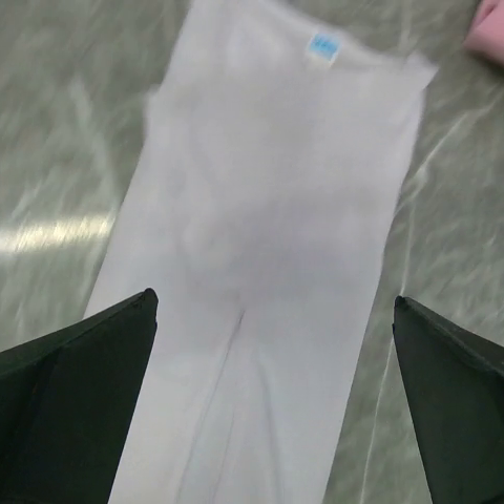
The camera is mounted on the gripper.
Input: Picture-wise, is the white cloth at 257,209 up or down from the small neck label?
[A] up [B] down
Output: B
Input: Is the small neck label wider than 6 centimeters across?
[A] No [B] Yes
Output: A
